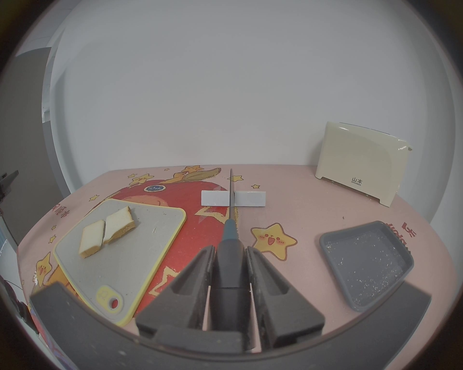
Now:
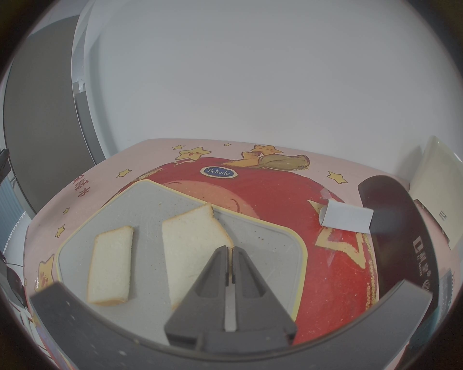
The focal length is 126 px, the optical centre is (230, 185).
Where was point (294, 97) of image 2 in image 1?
[246, 75]
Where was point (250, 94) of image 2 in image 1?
[207, 73]
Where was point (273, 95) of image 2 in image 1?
[227, 74]
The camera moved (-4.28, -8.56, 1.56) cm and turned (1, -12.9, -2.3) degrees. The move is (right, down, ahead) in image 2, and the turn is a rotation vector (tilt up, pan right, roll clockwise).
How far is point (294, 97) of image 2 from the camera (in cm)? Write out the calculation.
Same point in image 1: (246, 75)
Lens distortion: too large to triangulate
Depth ~ 26.9 cm
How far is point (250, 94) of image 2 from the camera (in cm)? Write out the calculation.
Same point in image 1: (207, 73)
Lens distortion: too large to triangulate
Depth ~ 29.9 cm
